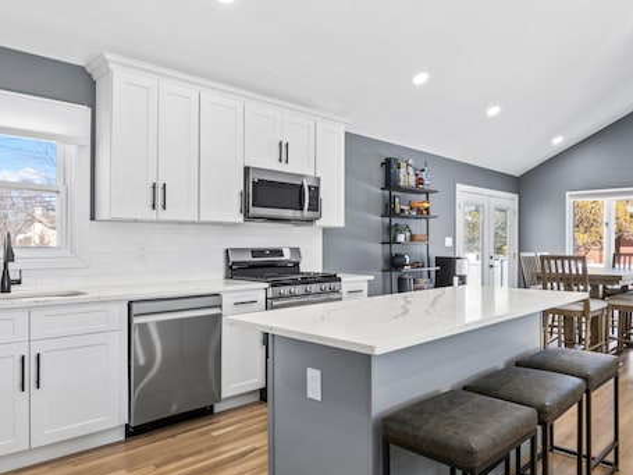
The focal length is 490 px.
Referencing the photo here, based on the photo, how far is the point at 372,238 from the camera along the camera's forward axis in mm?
5468

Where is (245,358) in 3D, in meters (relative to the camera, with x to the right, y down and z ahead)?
(-0.51, 0.89, 3.65)

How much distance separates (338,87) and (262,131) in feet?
2.76

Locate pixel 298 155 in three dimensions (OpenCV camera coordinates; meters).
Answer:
(-0.15, -0.72, 4.37)

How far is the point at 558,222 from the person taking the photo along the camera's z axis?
7413 millimetres

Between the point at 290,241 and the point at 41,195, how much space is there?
2.00 m

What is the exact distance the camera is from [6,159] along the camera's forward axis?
3.37 m

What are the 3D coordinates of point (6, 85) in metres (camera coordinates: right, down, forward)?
(-1.92, -0.94, 3.29)

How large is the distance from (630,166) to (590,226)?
3.39ft

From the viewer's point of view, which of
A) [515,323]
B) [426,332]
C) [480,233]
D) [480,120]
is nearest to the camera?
[426,332]

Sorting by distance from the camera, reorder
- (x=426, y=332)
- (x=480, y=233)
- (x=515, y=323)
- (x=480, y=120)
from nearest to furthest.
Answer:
(x=426, y=332), (x=515, y=323), (x=480, y=120), (x=480, y=233)

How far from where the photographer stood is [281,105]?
4219 millimetres

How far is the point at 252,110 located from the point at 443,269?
3170mm

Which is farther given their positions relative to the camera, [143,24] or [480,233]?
[480,233]

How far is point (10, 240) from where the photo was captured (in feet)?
10.5

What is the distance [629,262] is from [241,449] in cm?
627

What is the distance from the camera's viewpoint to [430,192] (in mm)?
5817

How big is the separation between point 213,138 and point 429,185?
114 inches

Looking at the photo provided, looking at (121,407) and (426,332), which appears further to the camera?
(121,407)

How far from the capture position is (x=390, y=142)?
569 cm

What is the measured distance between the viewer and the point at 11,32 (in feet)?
10.4

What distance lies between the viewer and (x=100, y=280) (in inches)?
141

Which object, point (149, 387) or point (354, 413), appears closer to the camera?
point (354, 413)
